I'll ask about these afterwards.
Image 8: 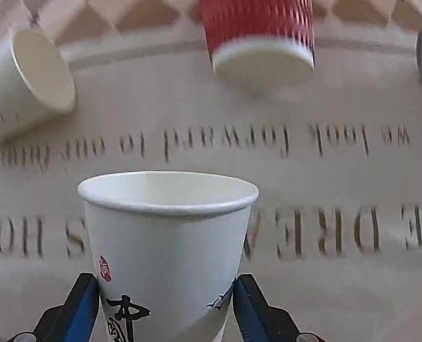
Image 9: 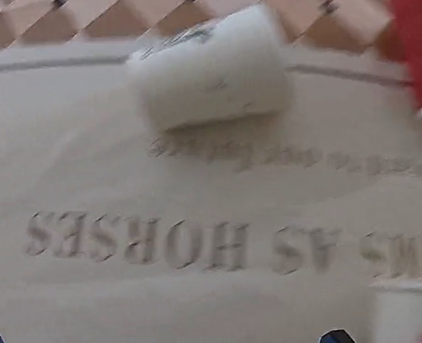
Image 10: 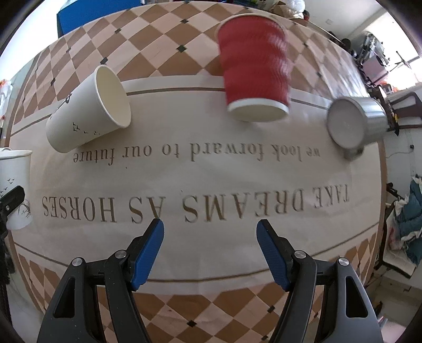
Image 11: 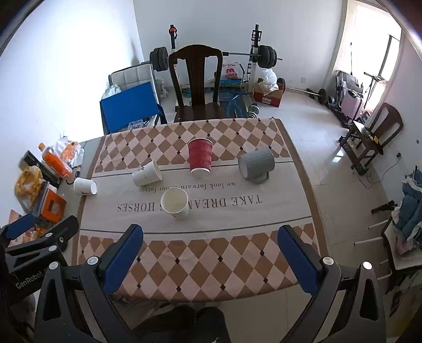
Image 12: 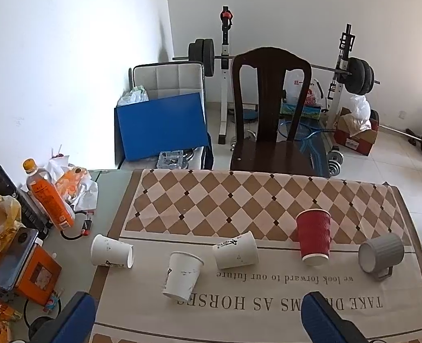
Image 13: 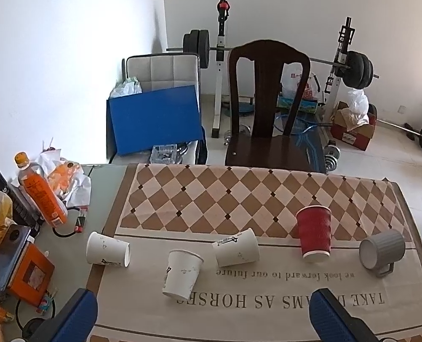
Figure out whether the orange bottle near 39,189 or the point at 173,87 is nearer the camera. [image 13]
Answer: The orange bottle near 39,189
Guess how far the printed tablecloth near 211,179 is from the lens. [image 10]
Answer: Roughly 17.5 cm
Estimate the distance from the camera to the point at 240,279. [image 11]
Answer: Roughly 38.9 cm
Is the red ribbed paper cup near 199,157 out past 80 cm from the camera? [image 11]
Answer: No
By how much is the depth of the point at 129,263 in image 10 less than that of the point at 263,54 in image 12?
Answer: 114.7 cm
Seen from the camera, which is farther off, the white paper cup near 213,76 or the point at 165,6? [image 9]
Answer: The point at 165,6
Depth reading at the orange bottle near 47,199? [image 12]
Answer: Roughly 53.3 cm
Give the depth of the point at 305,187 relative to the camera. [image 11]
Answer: Roughly 53.2 cm
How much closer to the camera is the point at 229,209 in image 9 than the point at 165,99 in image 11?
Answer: 190.6 cm
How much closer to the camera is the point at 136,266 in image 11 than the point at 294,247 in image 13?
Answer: 17.4 cm
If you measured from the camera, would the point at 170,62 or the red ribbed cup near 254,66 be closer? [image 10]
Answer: The red ribbed cup near 254,66
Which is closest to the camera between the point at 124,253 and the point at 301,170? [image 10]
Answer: The point at 124,253
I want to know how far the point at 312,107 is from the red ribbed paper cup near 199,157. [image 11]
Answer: Roughly 252.5 cm
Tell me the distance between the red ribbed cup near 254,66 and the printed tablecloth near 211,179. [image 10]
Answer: Roughly 12.5 cm
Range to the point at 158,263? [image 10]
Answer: Roughly 16.5 cm
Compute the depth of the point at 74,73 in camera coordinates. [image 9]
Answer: Roughly 28.8 cm
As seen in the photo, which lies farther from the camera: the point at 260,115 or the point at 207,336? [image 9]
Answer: The point at 260,115
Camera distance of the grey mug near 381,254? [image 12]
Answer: Roughly 46.4 cm
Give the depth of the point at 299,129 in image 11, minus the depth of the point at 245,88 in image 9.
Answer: 153.8 cm
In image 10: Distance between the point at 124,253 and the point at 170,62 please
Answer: Roughly 22.1 cm
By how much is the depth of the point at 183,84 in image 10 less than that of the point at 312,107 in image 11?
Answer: 188.3 cm
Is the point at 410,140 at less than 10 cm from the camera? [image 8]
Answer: No
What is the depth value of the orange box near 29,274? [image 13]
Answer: Roughly 42.8 cm
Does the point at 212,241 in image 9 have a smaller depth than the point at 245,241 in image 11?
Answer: Yes
